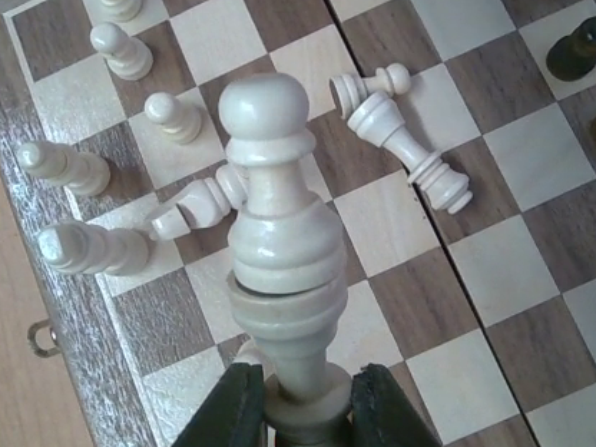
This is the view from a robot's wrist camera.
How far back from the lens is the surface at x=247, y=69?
21.1 centimetres
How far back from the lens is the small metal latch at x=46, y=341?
23.2 centimetres
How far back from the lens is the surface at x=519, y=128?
19.8 centimetres
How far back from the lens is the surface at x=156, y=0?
21.7 centimetres
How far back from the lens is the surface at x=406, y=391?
19.4 centimetres
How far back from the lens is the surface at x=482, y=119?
20.0 centimetres
